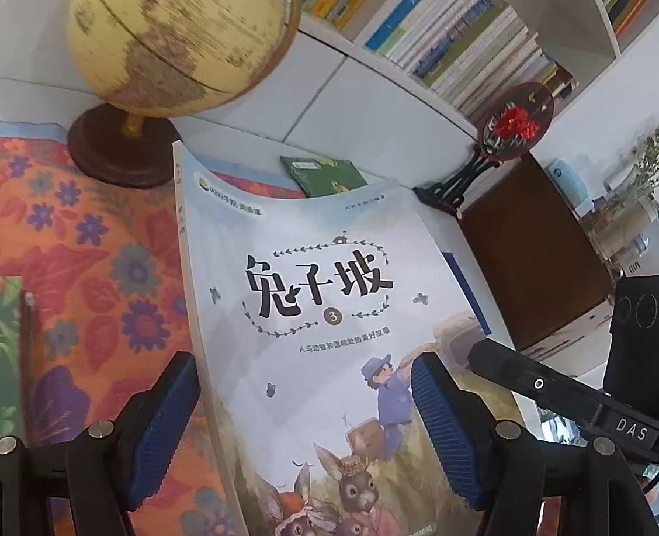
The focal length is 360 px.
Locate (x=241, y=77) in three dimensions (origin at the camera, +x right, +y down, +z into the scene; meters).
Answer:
(-0.067, -0.149, 0.247)

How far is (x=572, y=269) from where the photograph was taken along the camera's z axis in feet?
2.03

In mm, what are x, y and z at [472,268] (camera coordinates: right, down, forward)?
(302, 2, 712)

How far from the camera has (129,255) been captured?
0.27m

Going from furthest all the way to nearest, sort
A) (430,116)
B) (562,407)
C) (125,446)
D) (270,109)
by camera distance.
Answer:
1. (430,116)
2. (270,109)
3. (562,407)
4. (125,446)

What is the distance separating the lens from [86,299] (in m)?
0.23

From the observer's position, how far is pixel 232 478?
3.58 inches

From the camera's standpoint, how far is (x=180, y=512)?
18.7 centimetres

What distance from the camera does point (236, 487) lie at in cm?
9.0

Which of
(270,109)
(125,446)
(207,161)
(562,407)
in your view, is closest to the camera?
(125,446)

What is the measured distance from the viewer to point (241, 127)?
489 millimetres

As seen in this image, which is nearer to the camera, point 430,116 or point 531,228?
point 430,116

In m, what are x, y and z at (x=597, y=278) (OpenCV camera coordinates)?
(0.539, 0.023, 0.571)

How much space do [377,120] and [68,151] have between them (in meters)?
0.46

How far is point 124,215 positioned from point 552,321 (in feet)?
2.48

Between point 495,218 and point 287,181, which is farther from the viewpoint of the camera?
point 495,218

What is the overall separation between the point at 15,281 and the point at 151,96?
0.16 metres

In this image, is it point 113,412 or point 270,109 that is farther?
point 270,109

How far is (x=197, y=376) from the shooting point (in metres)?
0.11

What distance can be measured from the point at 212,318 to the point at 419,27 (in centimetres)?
54.7

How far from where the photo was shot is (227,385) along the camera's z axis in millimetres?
111

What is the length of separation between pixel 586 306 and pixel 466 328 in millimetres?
606

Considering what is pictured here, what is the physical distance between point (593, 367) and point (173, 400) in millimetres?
1792
